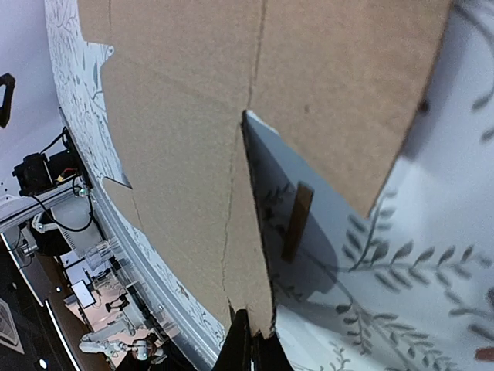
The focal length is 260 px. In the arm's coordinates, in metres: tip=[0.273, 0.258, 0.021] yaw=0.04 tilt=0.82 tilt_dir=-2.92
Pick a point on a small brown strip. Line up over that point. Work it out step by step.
Small brown strip: at (297, 220)
Spot straight below the gripper: (273, 300)
Offset right in the image ≈ 0.006 m
Offset up in the image ≈ 0.048 m
Image right, in the arm's axes = (cos(yaw), sin(yaw)) = (cos(0.04), sin(0.04)) = (0.999, 0.040)
Image up, in the arm's axes = (-sin(yaw), cos(yaw)) = (-0.040, 0.999)
Move = offset right × image right + offset up × image up = 0.006 × (0.999, 0.040) + 0.048 × (-0.040, 0.999) = (0.004, 0.048) m
New position = tip + move = (0.273, 0.258) + (0.004, 0.048) = (0.277, 0.306) m
Distance to move = √(0.004² + 0.048²) = 0.048 m
Lined up before the move (within 0.02 m)? 0.048 ≥ 0.02, so no
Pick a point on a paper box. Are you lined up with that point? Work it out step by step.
Paper box: at (178, 116)
Spot straight below the gripper: (273, 300)
Offset right in the image ≈ -0.049 m
Offset up in the image ≈ 0.066 m
Image right, in the arm's axes = (cos(yaw), sin(yaw)) = (cos(0.04), sin(0.04)) = (0.999, 0.040)
Image up, in the arm's axes = (-sin(yaw), cos(yaw)) = (-0.040, 0.999)
Move = offset right × image right + offset up × image up = -0.049 × (0.999, 0.040) + 0.066 × (-0.040, 0.999) = (-0.052, 0.064) m
New position = tip + move = (0.273, 0.258) + (-0.052, 0.064) = (0.221, 0.322) m
Distance to move = √((-0.052)² + 0.064²) = 0.082 m
Lined up (within 0.02 m)? 0.082 ≥ 0.02, so no
